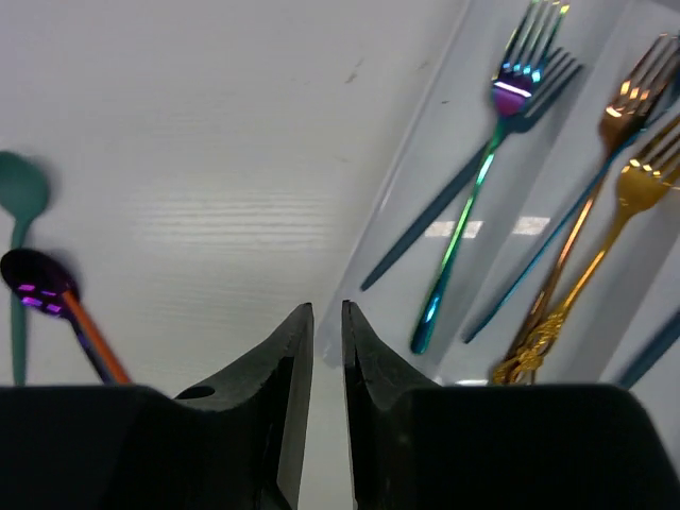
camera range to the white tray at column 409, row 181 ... 25.7 cm
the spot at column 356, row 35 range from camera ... 25.6 cm
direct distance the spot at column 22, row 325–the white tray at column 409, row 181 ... 27.9 cm
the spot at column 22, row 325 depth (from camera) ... 28.6 cm
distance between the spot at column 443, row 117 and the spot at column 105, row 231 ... 23.0 cm
